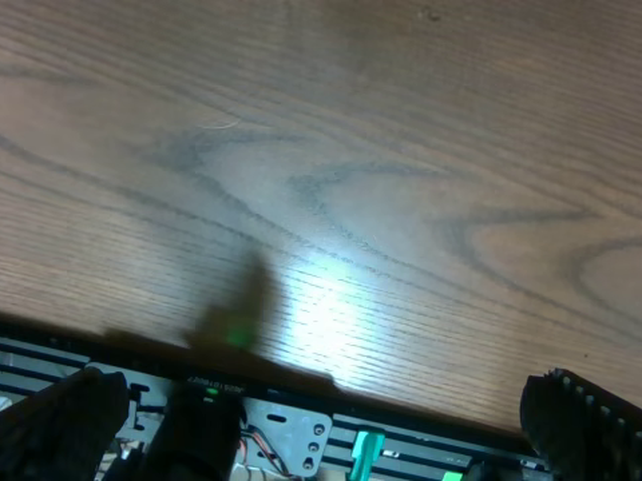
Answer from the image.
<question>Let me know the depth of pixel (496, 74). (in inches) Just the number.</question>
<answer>11.1</answer>
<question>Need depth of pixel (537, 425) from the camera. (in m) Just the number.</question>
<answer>0.099</answer>
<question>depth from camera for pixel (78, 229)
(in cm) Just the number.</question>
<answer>32.8</answer>
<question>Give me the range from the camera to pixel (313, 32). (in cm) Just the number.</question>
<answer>27.7</answer>
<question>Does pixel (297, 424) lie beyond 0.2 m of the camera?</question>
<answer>Yes</answer>
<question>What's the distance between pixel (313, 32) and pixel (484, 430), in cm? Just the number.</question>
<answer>34.7</answer>
